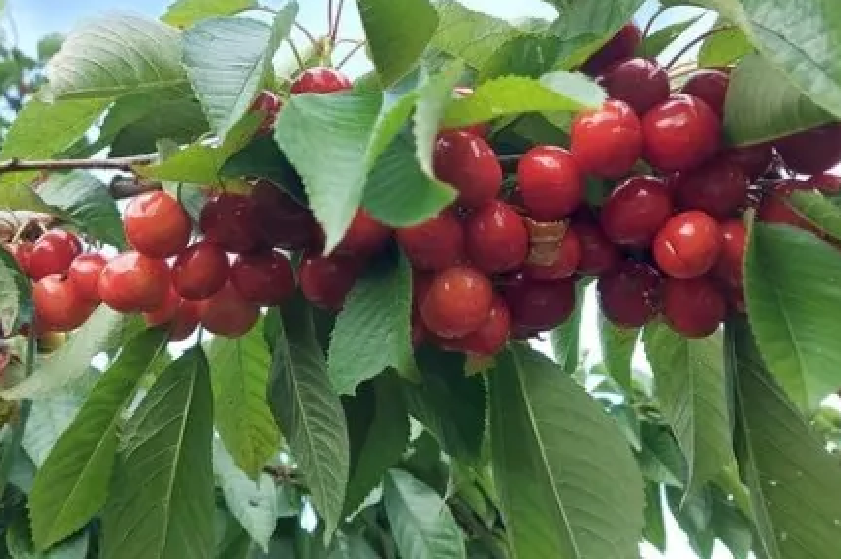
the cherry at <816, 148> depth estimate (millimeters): 528
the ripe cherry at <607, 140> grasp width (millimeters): 22
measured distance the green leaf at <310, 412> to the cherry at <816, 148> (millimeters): 172
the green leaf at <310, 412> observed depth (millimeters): 579
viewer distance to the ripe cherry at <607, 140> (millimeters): 530
